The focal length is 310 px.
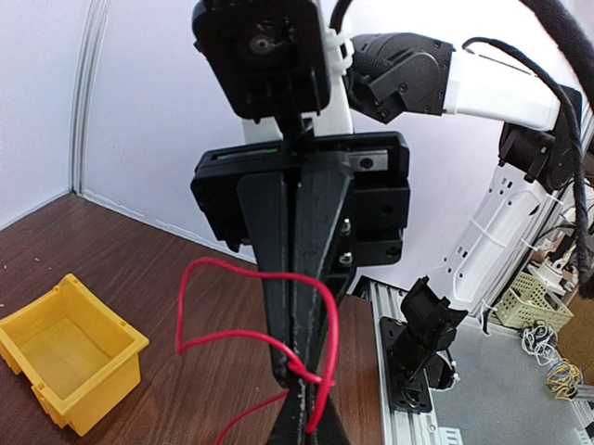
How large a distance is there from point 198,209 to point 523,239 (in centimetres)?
69.1

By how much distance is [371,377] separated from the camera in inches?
16.52

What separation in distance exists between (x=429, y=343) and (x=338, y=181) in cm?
36.4

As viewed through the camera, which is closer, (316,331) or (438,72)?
(316,331)

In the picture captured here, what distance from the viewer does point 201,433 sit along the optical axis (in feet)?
0.897

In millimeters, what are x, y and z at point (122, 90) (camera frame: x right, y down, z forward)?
(-377, -292, 525)

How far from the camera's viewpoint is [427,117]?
50.2 cm

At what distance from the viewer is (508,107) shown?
0.228 m

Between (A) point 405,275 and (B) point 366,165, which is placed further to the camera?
(A) point 405,275

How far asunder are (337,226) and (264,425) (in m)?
0.304

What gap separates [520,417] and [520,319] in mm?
320

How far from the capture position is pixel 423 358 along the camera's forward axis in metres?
0.414

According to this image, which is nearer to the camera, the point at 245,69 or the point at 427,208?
the point at 245,69

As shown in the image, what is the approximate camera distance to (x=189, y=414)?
0.288 m

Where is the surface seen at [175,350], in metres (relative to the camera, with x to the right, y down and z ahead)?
(-0.164, 0.152, 0.357)

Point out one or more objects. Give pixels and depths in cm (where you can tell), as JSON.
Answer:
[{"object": "red cable", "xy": [233, 275]}, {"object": "yellow bin", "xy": [65, 347], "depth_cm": 28.5}]

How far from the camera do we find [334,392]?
378 mm

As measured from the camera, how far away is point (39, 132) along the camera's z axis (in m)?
0.449
